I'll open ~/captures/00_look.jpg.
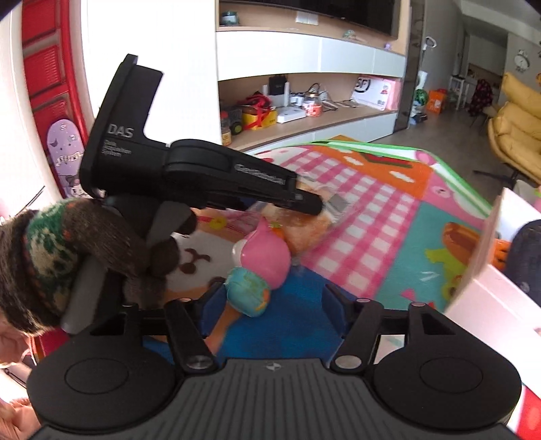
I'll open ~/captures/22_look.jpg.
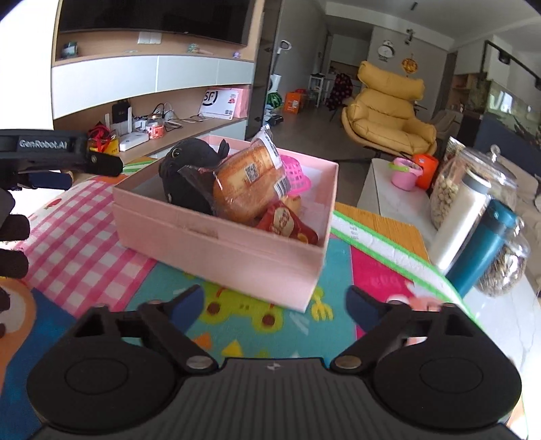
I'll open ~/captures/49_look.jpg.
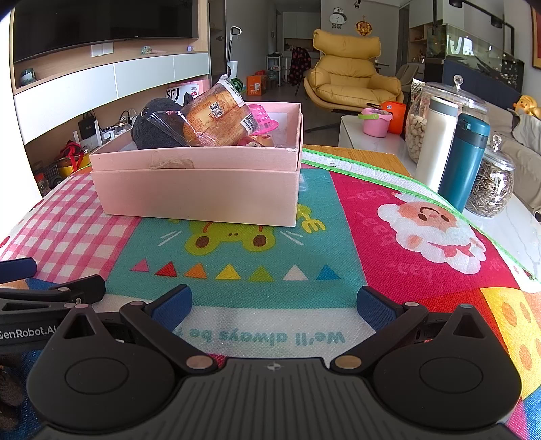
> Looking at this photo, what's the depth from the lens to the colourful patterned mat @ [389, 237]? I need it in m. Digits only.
0.198
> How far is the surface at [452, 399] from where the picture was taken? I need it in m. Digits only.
0.035
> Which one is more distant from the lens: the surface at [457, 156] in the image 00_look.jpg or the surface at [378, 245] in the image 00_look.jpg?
surface at [457, 156] in the image 00_look.jpg
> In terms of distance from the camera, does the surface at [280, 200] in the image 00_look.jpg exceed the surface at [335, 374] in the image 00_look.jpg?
Yes
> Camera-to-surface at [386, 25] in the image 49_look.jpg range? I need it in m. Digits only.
3.515
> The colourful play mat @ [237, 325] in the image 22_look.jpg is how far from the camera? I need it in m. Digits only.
0.188
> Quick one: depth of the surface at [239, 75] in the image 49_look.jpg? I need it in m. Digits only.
3.331
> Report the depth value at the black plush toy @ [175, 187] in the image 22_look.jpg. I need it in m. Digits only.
0.226
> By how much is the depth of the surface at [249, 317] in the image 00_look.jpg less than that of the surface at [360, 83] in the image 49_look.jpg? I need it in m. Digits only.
1.650
